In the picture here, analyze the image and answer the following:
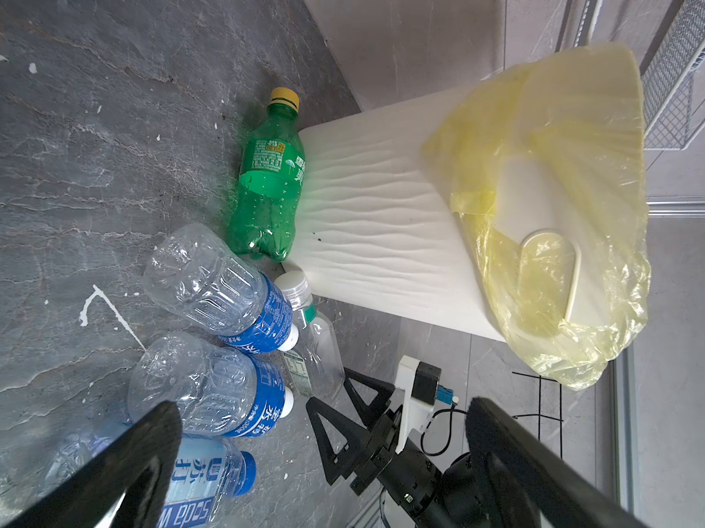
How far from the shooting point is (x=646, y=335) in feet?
2.310

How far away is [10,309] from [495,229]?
0.306 meters

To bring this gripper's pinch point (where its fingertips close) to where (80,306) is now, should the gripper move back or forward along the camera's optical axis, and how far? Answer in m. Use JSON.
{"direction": "forward", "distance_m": 0.080}

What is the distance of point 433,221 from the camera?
247mm

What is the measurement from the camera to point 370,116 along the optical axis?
308mm

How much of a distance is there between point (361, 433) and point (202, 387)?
18.5 cm

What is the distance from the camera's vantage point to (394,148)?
26.8 cm

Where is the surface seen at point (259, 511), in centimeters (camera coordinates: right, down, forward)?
(-11.3, 27.7, 35.8)

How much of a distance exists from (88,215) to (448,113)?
27.9cm

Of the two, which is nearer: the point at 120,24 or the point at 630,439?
the point at 120,24

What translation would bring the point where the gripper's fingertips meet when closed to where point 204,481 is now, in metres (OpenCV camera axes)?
(-0.097, 0.100, 0.114)

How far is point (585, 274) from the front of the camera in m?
0.206

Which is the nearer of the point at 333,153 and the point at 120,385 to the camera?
the point at 120,385

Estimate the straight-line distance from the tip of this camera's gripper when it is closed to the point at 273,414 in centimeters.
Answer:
19.9

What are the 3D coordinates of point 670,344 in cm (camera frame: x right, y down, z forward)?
(65.5, 15.5, 68.8)

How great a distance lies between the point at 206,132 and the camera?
247 mm

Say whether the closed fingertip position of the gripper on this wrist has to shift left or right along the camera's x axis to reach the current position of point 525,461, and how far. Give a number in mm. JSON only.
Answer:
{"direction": "right", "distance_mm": 49}

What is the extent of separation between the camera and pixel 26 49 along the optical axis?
5.56 inches

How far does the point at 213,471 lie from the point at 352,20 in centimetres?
50.8

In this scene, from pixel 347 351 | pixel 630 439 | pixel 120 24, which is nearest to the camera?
pixel 120 24

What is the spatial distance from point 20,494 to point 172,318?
119mm

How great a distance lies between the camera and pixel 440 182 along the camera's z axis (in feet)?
0.787

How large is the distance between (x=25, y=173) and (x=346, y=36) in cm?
42.1

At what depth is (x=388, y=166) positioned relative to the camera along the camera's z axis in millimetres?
266

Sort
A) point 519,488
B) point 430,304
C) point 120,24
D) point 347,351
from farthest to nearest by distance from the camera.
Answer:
1. point 347,351
2. point 430,304
3. point 120,24
4. point 519,488

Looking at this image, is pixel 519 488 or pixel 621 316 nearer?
pixel 519 488

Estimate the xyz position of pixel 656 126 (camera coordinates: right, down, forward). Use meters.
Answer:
(0.371, -0.160, 0.393)
